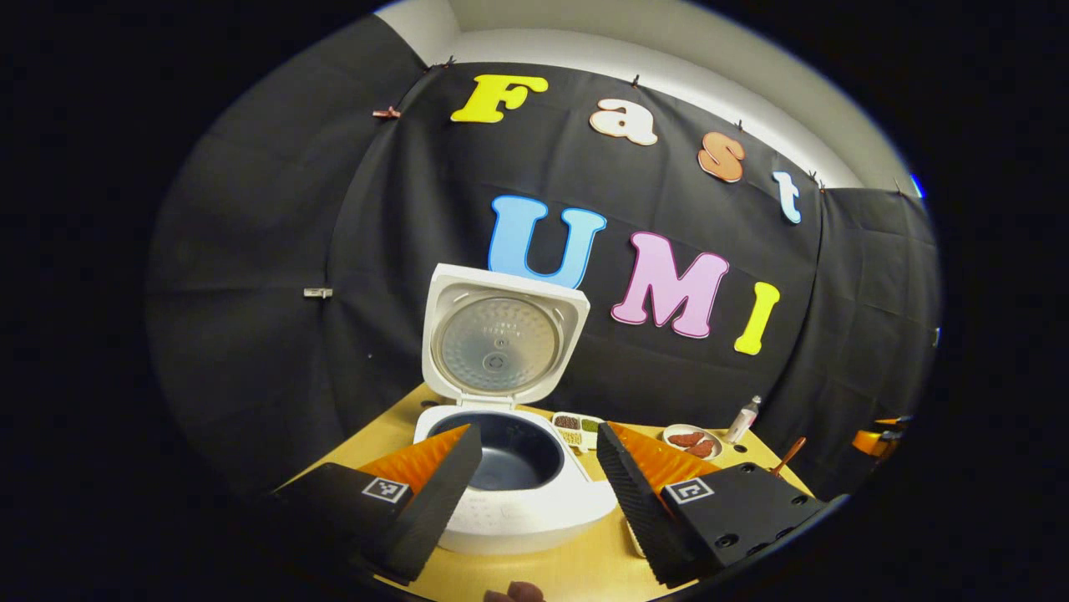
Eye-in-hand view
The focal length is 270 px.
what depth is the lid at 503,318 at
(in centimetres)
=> 36.7
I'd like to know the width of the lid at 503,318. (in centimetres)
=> 22.7
